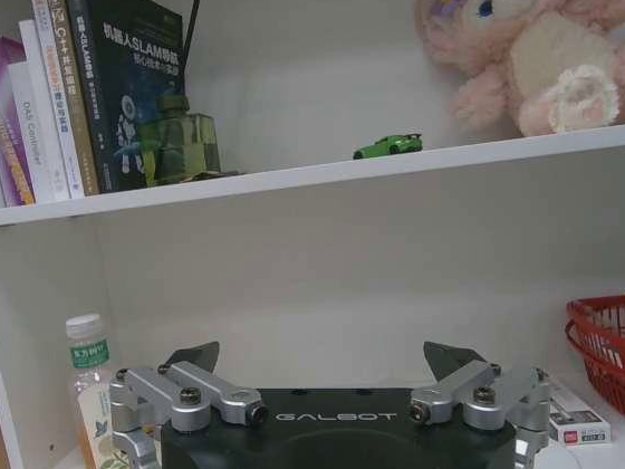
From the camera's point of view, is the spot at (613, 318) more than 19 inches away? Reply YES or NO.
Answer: YES
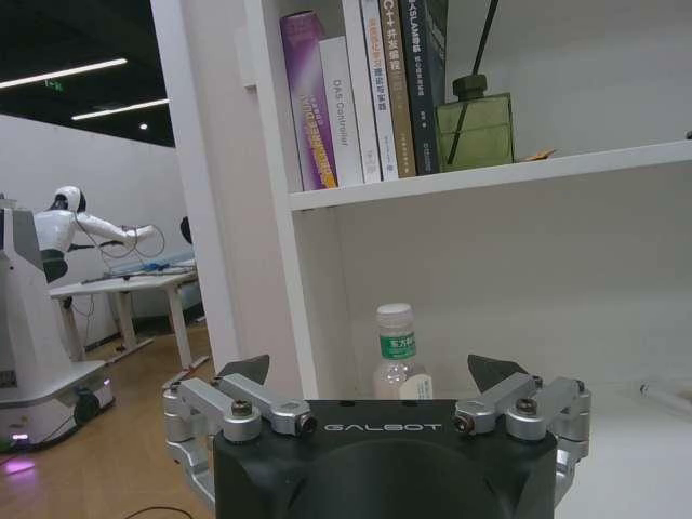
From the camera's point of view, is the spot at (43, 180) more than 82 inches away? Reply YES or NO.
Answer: YES
